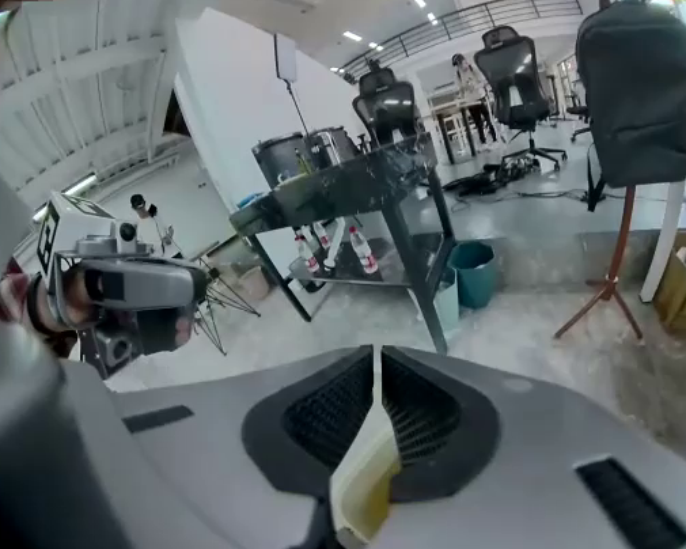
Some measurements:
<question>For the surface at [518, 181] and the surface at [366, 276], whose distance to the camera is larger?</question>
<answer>surface at [518, 181]</answer>
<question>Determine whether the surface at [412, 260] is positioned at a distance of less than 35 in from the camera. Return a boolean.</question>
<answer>true</answer>
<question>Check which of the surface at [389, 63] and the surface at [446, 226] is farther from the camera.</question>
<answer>surface at [389, 63]</answer>
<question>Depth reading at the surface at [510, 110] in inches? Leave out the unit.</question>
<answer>38.2</answer>
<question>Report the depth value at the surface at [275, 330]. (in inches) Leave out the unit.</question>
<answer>61.8</answer>
